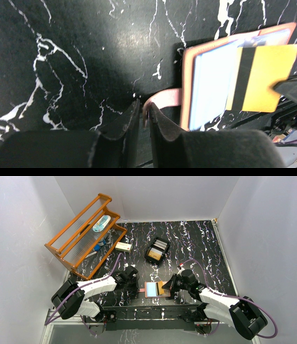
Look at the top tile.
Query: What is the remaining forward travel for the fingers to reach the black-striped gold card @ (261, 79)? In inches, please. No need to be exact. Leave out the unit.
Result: 1
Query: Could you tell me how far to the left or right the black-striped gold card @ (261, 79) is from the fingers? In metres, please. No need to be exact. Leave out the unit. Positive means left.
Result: -0.13
